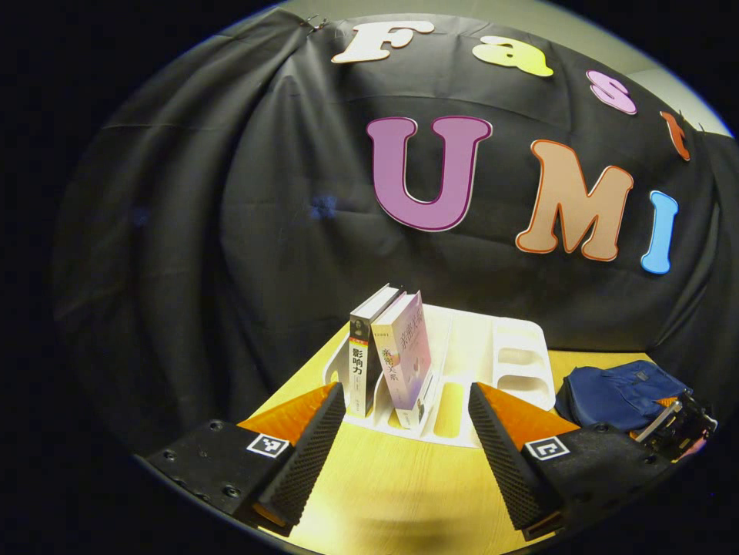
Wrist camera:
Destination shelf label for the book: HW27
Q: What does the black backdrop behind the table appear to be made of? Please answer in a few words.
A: Cloth or fabric
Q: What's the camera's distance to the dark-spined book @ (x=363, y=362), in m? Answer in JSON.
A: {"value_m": 0.325}
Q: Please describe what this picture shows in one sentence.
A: Two books stand in a white holder on a yellowish table between two gripper fingers, with a dark blue item to the right and colourful letters mounted on a black backdrop behind.
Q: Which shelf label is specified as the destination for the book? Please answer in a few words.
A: HW27
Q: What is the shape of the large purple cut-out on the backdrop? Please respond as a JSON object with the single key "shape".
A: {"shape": "letter U"}
